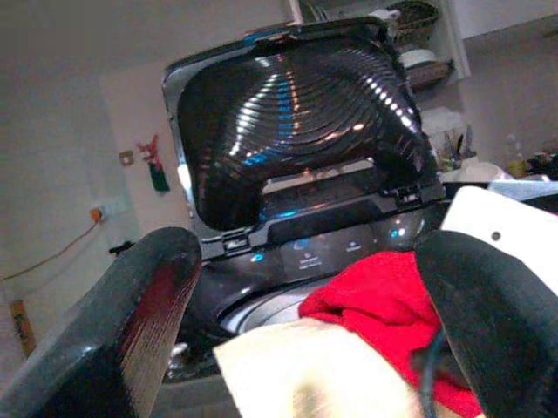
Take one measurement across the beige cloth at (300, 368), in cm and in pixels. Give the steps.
Physical size ≈ 12.3 cm
Edge pixels: (221, 368), (392, 368)
Size in the image = 392 − 221 = 171 px
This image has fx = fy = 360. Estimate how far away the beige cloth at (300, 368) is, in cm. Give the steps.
Distance = focal length × physical size / size in the image = 360 × 12.3 / 171 = 25.9 cm
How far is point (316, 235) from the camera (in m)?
0.69
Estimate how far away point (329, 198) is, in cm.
68.8
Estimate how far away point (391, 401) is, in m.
0.21
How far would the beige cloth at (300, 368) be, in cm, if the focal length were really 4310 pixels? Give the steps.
Distance = focal length × physical size / size in the image = 4310 × 12.3 / 171 = 310.0 cm
